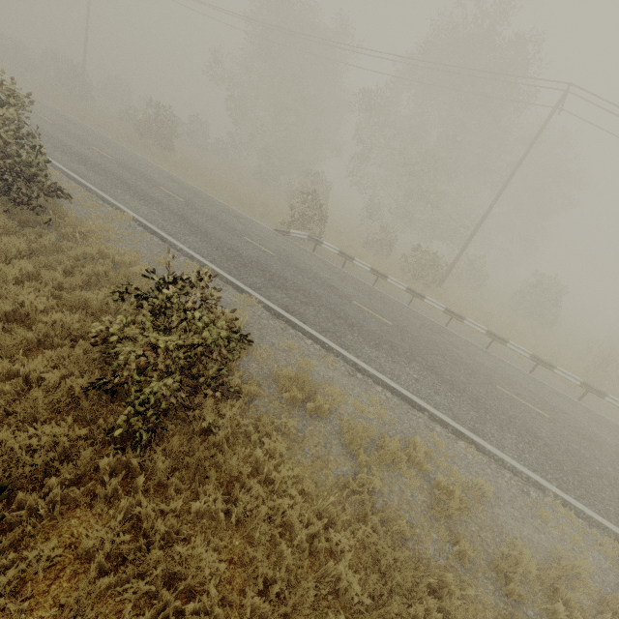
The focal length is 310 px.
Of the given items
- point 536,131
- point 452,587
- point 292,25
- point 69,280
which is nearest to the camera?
point 452,587

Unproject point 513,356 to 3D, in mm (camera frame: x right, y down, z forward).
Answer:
(9970, 2297, 15156)

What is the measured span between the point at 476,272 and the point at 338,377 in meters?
20.9

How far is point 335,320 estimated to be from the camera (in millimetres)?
10445

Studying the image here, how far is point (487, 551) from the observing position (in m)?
5.42

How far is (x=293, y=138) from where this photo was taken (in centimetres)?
3438

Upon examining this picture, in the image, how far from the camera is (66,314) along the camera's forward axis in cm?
590

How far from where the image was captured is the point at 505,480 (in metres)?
7.19

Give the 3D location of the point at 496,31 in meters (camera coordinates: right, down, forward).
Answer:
(12.37, -18.38, 20.45)

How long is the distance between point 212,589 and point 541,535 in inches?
256

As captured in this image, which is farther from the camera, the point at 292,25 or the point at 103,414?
the point at 292,25

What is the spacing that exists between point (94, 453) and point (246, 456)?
2.28 m

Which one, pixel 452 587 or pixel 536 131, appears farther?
pixel 536 131

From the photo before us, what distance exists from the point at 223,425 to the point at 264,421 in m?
0.74

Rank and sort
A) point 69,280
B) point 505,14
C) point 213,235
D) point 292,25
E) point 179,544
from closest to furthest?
point 179,544, point 69,280, point 213,235, point 505,14, point 292,25

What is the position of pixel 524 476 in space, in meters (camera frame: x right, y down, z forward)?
(5.16, 4.00, 7.42)

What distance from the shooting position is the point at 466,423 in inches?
325

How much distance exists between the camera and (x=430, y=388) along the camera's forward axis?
9.05 m

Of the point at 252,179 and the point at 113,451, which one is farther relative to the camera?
the point at 252,179

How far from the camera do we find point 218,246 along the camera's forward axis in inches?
479

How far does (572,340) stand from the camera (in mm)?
21688
